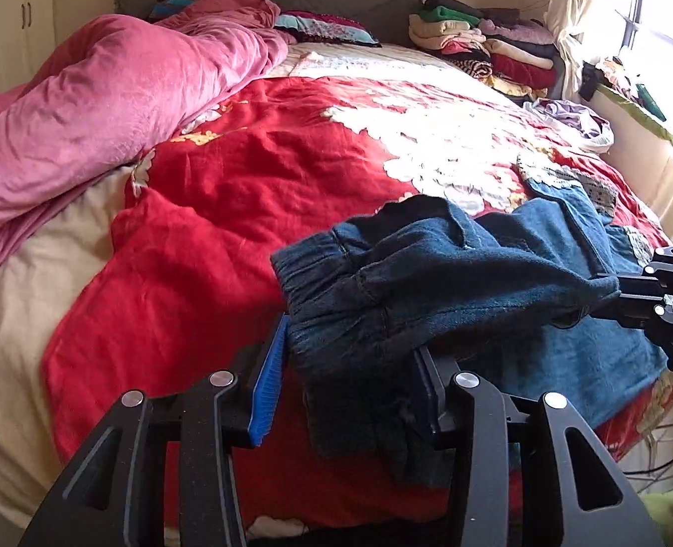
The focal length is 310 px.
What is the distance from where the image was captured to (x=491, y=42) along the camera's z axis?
1267 millimetres

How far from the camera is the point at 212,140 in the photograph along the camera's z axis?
293 mm

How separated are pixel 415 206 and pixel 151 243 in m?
0.20

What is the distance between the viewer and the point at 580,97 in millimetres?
1289

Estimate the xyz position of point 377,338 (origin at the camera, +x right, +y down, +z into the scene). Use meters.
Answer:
(0.014, 0.022, 0.104)

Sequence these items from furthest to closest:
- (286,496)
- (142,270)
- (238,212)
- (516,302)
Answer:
(238,212) → (142,270) → (286,496) → (516,302)

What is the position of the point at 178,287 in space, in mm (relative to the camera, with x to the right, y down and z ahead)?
(-112, 12, 197)

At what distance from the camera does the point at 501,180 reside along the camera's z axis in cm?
34.8

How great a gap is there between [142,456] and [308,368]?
6.6cm

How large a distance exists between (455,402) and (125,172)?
43.6cm

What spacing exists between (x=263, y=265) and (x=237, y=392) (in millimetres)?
151

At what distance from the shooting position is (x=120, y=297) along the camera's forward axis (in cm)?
18.5

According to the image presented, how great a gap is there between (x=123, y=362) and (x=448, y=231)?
20.2cm

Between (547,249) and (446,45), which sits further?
(446,45)

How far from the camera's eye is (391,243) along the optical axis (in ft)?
0.40

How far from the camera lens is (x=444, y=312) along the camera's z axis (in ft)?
0.34

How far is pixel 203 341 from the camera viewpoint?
180 millimetres

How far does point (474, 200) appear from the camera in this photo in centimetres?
30.7

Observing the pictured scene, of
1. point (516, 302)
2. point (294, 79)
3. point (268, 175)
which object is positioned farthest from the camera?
point (294, 79)

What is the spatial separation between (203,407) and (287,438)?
0.10m

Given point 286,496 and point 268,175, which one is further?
point 268,175

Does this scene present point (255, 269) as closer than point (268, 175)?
Yes

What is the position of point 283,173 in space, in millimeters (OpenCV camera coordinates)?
(-55, -104, 306)
